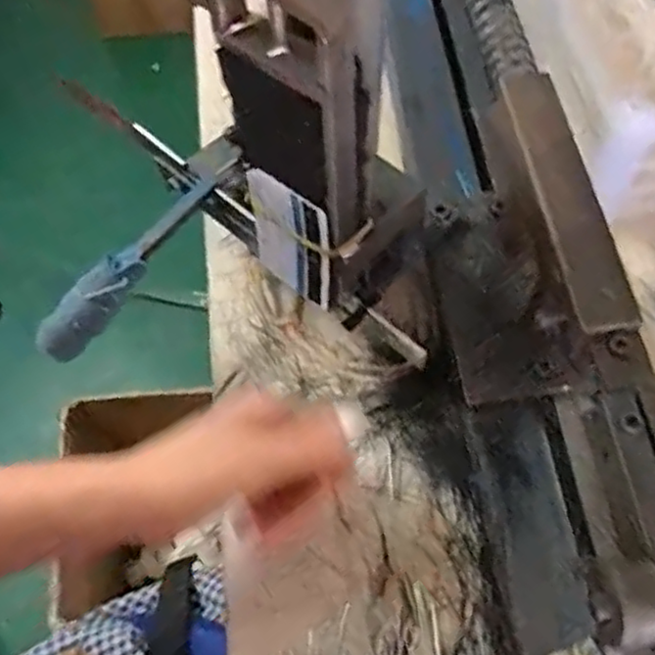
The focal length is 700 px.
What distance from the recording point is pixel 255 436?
35.1 cm

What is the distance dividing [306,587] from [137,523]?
0.412 ft

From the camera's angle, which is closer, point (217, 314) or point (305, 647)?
point (305, 647)

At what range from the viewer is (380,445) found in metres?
0.46

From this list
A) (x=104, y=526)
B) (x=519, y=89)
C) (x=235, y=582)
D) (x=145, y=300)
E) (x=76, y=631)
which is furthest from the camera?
(x=145, y=300)

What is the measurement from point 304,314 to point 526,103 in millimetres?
205

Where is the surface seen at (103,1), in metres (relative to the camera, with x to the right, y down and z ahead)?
(-0.439, -0.642, 1.429)

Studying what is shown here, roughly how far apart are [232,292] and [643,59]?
0.41 m

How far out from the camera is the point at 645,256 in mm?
506

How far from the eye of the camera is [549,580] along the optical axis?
381 mm

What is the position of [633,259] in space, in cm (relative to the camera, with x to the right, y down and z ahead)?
(22.8, -5.0, 50.7)

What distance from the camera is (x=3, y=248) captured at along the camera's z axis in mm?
1324

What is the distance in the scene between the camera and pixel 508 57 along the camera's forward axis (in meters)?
0.40

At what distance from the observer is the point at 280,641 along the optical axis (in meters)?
0.40

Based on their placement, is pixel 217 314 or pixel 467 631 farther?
pixel 217 314

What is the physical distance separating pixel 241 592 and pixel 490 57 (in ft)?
1.13

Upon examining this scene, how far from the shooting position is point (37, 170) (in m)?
1.35

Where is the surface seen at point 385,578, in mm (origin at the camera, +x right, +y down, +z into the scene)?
(35, 152, 419)

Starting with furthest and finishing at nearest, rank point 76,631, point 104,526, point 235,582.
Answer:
1. point 76,631
2. point 235,582
3. point 104,526

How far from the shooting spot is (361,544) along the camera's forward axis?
0.43m

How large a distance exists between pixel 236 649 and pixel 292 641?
0.105ft

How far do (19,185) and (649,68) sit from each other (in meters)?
1.14

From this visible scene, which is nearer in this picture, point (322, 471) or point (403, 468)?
point (322, 471)
